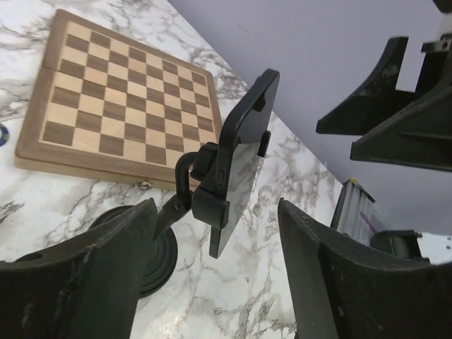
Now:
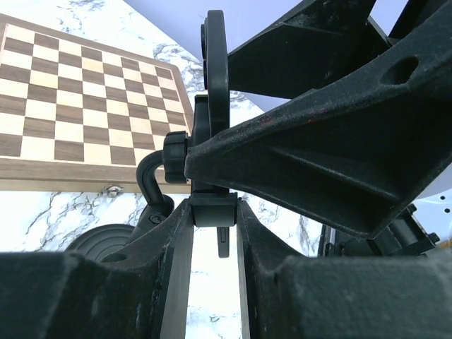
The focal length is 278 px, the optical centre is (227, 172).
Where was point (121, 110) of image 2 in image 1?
[158, 111]
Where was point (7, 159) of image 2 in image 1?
[61, 147]
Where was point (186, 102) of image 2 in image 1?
[215, 109]
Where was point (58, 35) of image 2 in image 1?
[110, 34]
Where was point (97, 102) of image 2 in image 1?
[138, 101]
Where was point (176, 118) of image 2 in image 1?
[205, 124]
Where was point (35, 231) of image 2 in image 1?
[77, 212]
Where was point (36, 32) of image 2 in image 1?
[92, 31]
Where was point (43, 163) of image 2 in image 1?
[89, 154]
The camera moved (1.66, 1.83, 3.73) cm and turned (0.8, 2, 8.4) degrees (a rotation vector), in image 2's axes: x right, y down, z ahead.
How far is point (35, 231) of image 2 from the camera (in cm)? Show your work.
In image 1: (77, 212)
Lens distortion: small
Corrected for the turn = (77, 212) rotated by (-0.8, -2, -8.4) degrees = (72, 239)
Parallax in x = 72 − 35 = 37 px
Pixels from centre = 72 − 227 = -155 px
Depth = (focal length × move right − pixels from centre × move ahead) ÷ parallax = (278 × 1.66 − (-155) × 3.73) ÷ 37 = (461.48 − (-578.15)) ÷ 37 = 1039.63 ÷ 37 = 28.1 cm
